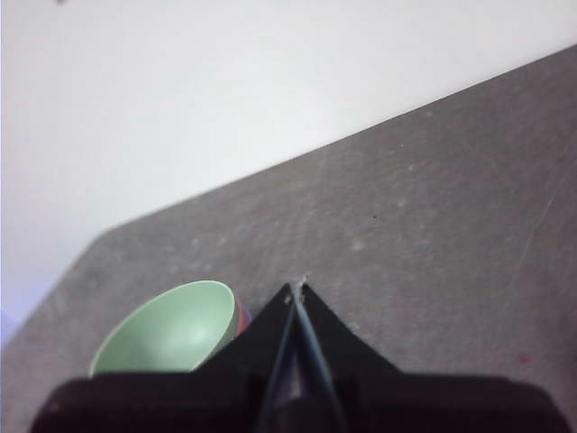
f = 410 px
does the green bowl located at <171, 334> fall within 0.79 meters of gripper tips Yes.
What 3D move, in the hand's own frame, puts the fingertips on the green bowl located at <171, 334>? Left 0.140 meters, down 0.222 meters, forward 0.268 meters.
